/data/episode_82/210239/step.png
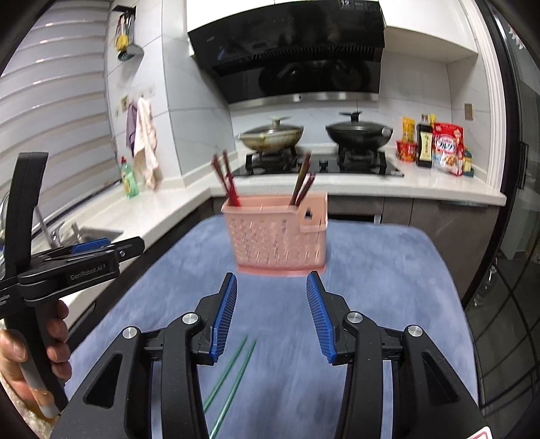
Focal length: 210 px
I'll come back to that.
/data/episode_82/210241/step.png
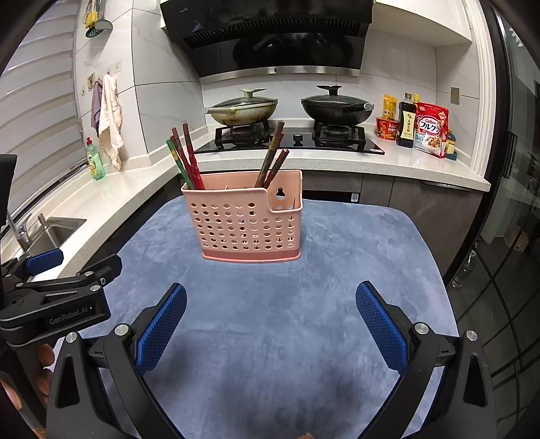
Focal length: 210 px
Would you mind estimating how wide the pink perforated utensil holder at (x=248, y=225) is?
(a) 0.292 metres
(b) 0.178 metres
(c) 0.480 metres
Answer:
b
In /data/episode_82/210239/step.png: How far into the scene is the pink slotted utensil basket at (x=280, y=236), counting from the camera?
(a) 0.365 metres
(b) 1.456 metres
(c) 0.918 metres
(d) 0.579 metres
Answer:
a
